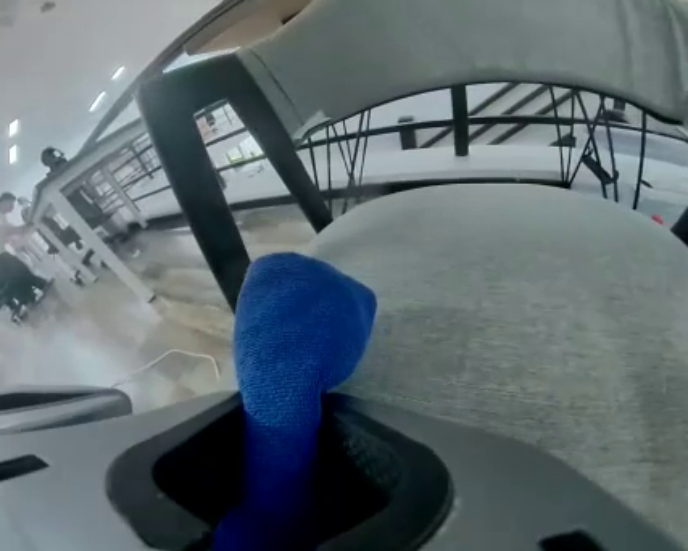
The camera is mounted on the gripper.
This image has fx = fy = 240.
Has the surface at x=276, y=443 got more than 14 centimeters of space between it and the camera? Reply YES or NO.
NO

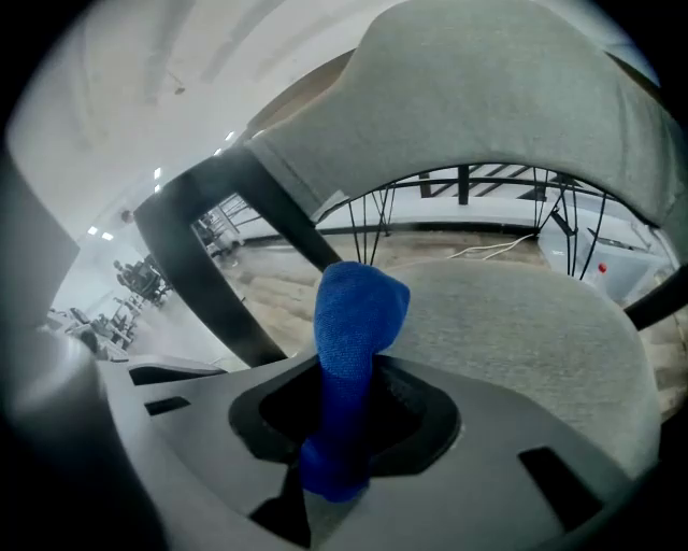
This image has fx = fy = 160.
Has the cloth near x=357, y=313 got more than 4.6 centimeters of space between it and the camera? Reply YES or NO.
YES

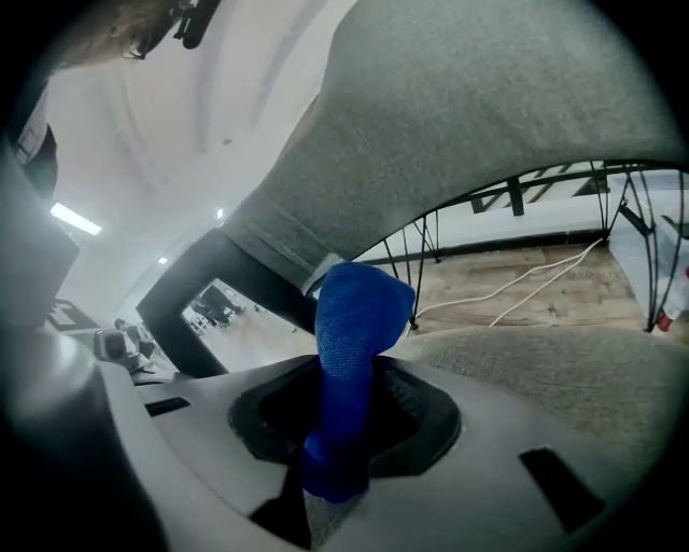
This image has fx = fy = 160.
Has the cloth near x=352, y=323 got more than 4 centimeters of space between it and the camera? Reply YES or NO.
YES

